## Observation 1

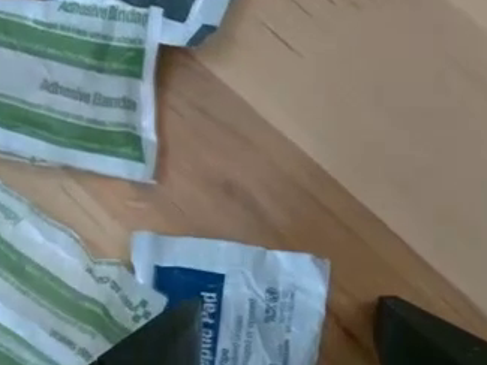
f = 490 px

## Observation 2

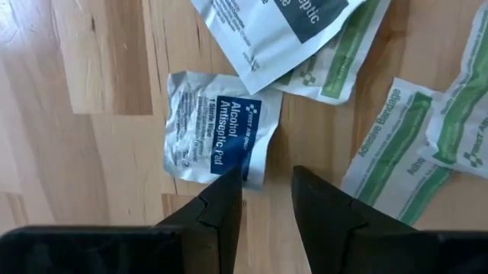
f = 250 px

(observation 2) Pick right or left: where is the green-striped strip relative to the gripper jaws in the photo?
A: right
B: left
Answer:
A: right
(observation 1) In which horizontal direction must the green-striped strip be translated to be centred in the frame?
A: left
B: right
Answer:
B: right
